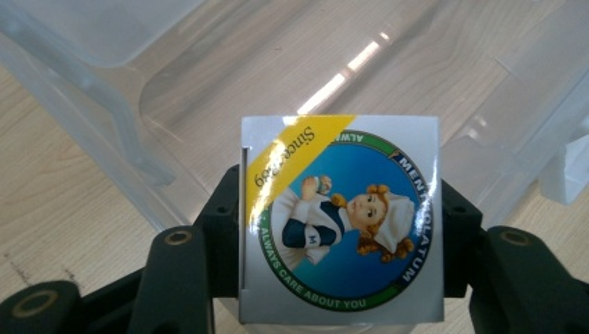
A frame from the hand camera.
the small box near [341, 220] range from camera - 7.0 centimeters
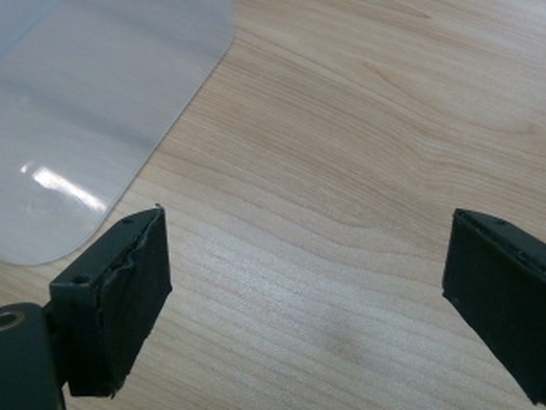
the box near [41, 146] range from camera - 17.1 centimeters
